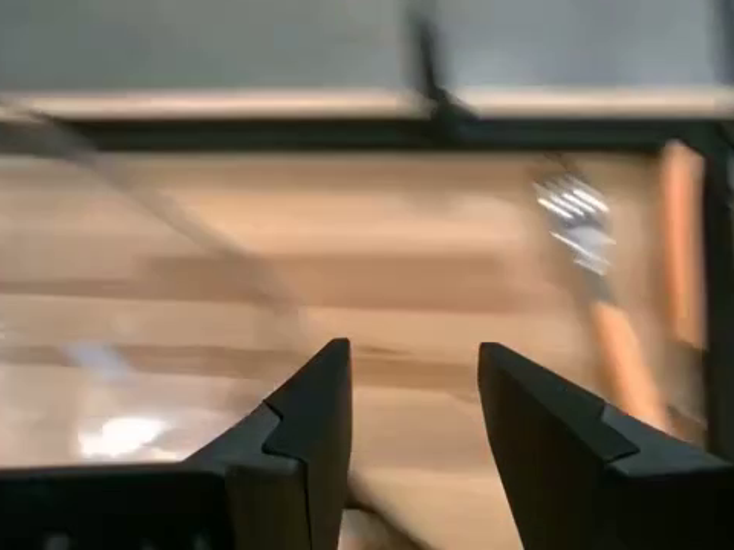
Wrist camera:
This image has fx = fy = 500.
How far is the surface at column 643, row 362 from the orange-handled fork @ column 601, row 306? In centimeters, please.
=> around 3.7 centimetres
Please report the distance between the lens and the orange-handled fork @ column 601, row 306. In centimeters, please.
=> around 27.1 centimetres
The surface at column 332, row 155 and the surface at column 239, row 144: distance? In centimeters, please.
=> around 6.0 centimetres
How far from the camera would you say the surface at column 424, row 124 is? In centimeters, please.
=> around 29.3 centimetres
